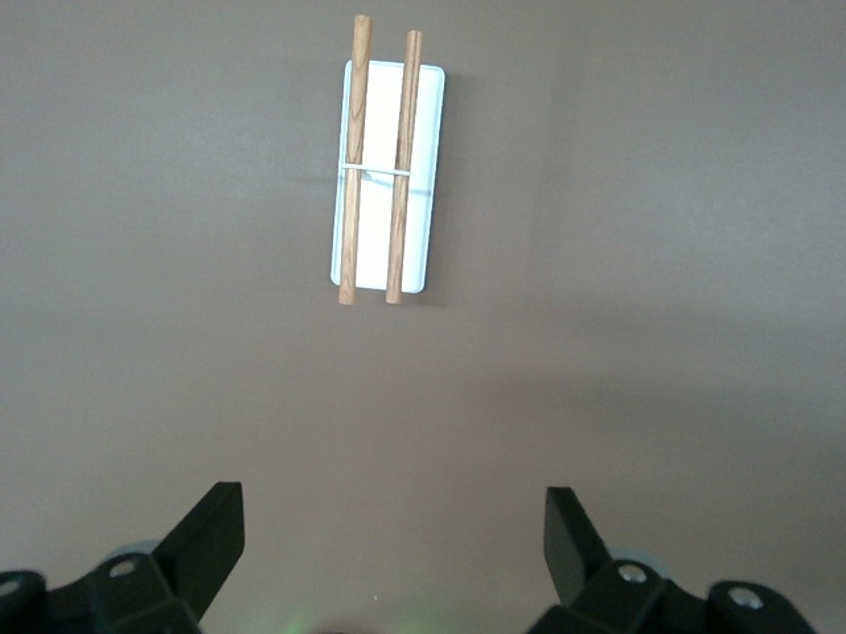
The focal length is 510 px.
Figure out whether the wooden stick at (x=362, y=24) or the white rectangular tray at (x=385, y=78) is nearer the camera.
The wooden stick
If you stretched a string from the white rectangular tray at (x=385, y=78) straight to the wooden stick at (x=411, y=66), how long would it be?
Approximately 10 centimetres
